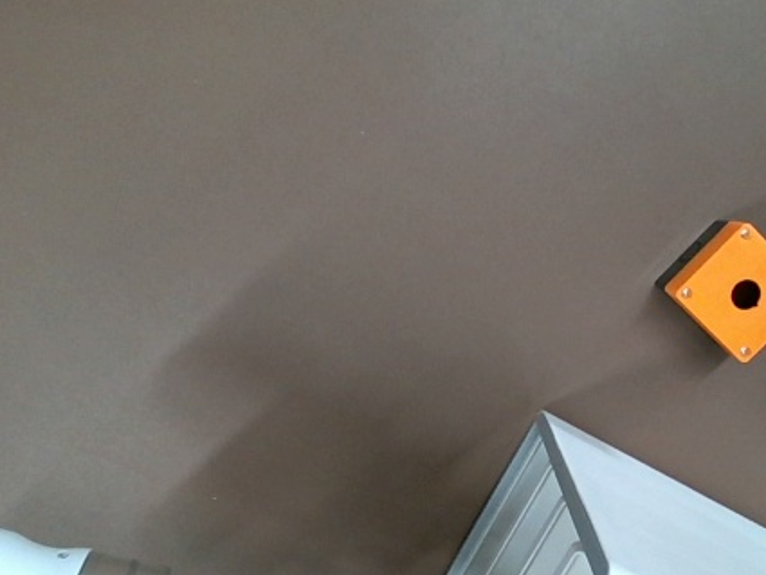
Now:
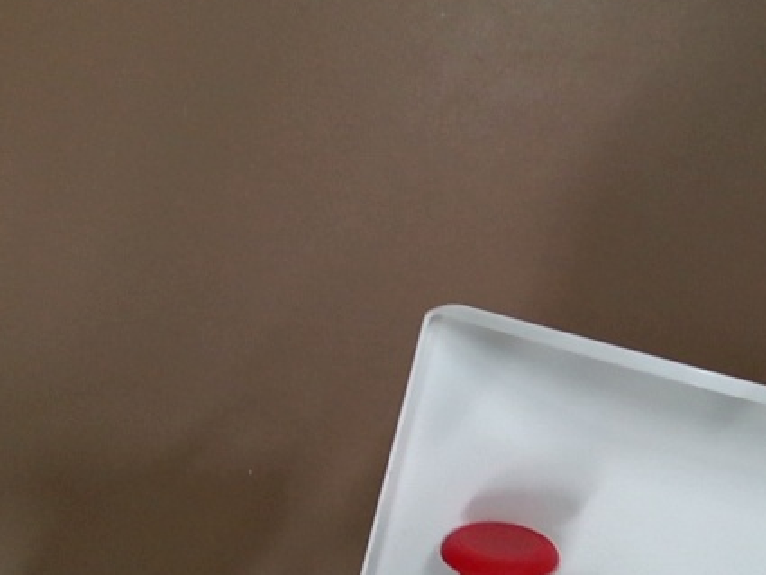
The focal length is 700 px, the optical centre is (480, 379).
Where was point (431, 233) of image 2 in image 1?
[328, 270]
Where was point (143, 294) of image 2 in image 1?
[134, 266]
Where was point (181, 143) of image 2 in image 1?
[176, 175]
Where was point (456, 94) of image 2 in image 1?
[361, 185]
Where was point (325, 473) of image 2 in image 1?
[230, 405]
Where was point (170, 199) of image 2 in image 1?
[162, 209]
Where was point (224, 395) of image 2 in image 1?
[174, 341]
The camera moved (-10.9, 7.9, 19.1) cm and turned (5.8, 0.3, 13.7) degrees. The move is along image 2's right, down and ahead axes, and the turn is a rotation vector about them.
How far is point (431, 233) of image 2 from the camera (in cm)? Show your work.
In image 1: (328, 270)
Lens distortion: small
Without the rotation = (328, 270) rotated by (-5.8, -0.3, -13.7) degrees = (312, 380)
Shift in y = 380 − 233 = 147 px
Pixels from centre = 380 − 379 = 1 px
Depth = (focal length × move down − pixels from centre × move ahead) / shift = (700 × 7.9 − 1 × 19.1) / 147 = (5530 − 19.1) / 147 = 5510.9 / 147 = 37.5 cm
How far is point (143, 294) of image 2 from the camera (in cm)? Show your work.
In image 1: (134, 266)
Lens distortion: small
Without the rotation = (134, 266) rotated by (-5.8, -0.3, -13.7) degrees = (123, 422)
Shift in y = 422 − 294 = 128 px
Pixels from centre = 422 − 379 = 43 px
Depth = (focal length × move down − pixels from centre × move ahead) / shift = (700 × 7.9 − 43 × 19.1) / 128 = (5530 − 821.3) / 128 = 4708.7 / 128 = 36.8 cm
